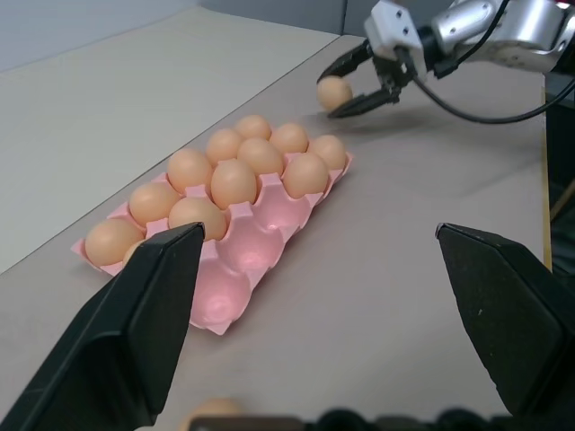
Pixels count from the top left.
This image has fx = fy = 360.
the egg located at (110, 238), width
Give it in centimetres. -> approx. 3.6 cm
